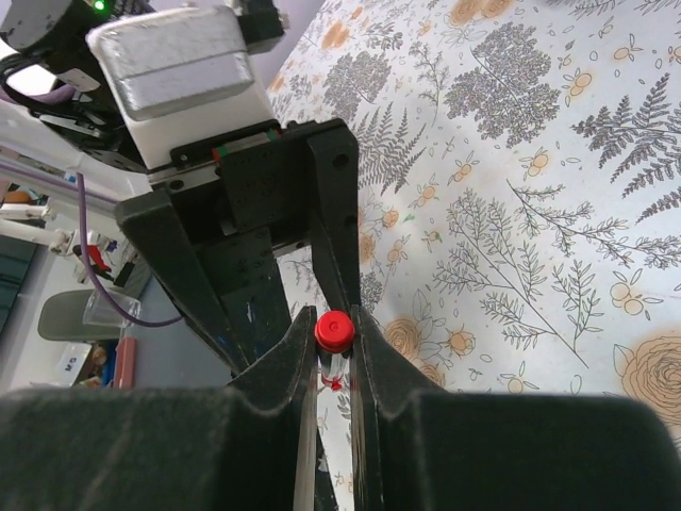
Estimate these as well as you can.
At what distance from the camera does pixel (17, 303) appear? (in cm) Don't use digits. two hundred thirty-six centimetres
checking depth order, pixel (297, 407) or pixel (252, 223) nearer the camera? pixel (297, 407)
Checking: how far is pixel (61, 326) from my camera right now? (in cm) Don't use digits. two hundred nineteen centimetres
